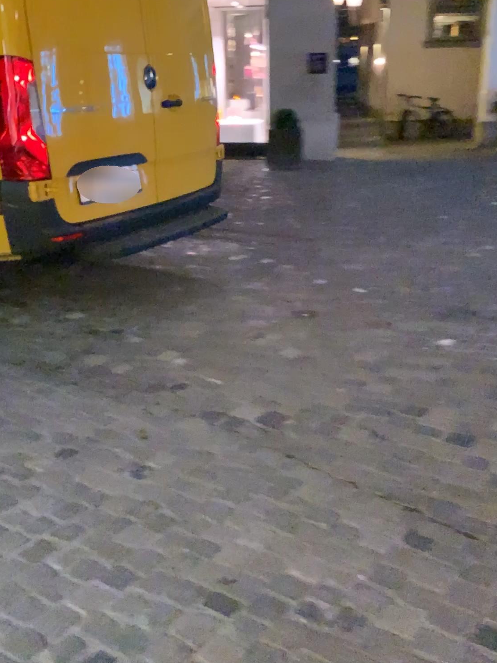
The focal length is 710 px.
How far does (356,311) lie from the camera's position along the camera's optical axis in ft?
13.2

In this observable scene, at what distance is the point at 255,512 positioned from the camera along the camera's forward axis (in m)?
2.28

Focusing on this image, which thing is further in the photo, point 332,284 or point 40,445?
point 332,284

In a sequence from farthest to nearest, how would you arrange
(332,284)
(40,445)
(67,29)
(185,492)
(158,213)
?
1. (332,284)
2. (158,213)
3. (67,29)
4. (40,445)
5. (185,492)

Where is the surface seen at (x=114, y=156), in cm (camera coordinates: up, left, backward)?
(92, 70, -374)

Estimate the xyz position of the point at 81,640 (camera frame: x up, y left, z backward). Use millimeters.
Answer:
(-749, 405, -1728)

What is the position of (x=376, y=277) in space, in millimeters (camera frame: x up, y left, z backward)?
(351, -837, -4664)

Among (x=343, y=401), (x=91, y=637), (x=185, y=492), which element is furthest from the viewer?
(x=343, y=401)

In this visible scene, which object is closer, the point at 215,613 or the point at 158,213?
the point at 215,613

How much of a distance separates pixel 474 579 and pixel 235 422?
1178 mm

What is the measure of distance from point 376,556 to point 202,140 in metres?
2.79

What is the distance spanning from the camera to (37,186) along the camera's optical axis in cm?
346

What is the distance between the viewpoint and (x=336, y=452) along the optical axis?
2630mm

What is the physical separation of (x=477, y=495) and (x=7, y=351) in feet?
7.85

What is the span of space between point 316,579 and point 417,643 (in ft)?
1.06

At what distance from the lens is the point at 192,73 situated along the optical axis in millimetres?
4014

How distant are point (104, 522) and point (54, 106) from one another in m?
2.10

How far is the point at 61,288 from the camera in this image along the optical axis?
4619mm

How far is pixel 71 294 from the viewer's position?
448 cm

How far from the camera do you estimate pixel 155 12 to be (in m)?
3.69

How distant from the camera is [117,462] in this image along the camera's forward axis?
258 cm

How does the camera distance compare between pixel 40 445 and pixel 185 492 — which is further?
pixel 40 445

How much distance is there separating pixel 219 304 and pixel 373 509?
2.12 m
